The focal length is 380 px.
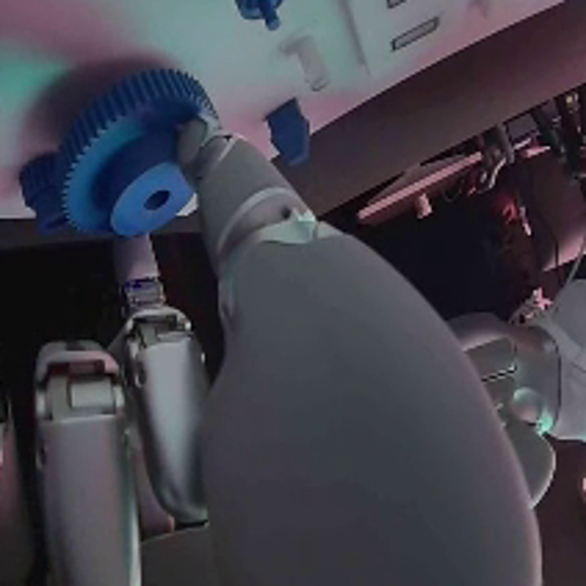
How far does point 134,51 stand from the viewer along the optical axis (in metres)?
0.10

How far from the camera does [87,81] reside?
100 mm

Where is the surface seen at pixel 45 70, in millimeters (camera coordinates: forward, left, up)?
(85, 69, 53)

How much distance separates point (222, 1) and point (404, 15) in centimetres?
8.0

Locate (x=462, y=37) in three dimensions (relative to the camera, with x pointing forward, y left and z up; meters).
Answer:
(0.182, -0.098, 0.113)

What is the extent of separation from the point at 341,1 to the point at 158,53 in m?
0.07

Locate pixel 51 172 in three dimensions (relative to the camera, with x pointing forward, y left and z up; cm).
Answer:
(11.8, 8.9, 3.7)

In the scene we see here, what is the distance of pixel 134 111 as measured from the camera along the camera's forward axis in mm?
106

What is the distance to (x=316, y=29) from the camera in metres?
0.14

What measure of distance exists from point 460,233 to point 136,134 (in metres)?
2.25

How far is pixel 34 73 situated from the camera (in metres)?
0.08

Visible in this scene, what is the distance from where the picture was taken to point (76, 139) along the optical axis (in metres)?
0.10

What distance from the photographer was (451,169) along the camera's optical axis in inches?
58.91

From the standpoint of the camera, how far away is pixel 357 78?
0.20 meters

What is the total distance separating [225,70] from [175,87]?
31mm

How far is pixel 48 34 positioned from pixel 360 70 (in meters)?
0.15

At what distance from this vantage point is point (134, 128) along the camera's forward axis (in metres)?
0.11
